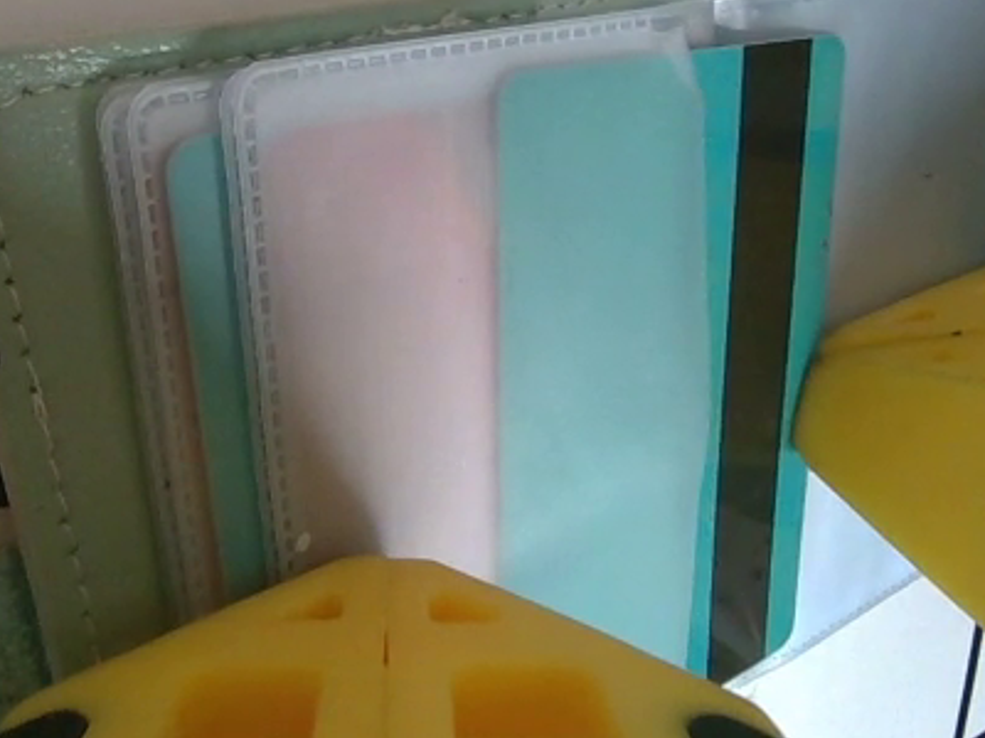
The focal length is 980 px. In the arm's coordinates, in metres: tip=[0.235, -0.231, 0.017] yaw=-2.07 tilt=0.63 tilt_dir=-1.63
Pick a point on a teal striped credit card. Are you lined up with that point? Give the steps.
Teal striped credit card: at (771, 348)
Spot straight below the gripper: (333, 561)
Offset right in the image ≈ 0.060 m
Offset up in the image ≈ 0.016 m
Image right, in the arm's axes = (cos(yaw), sin(yaw)) = (cos(-2.07), sin(-2.07)) = (-0.479, -0.878)
Image up, in the arm's axes = (-sin(yaw), cos(yaw)) = (0.878, -0.479)
Move = offset right × image right + offset up × image up = 0.060 × (-0.479, -0.878) + 0.016 × (0.878, -0.479) = (-0.015, -0.060) m
Goal = tip + move = (0.235, -0.231) + (-0.015, -0.060) = (0.220, -0.291) m
Length of the move = √((-0.015)² + (-0.060)²) = 0.062 m
Lined up (within 0.02 m)? 0.062 ≥ 0.02, so no
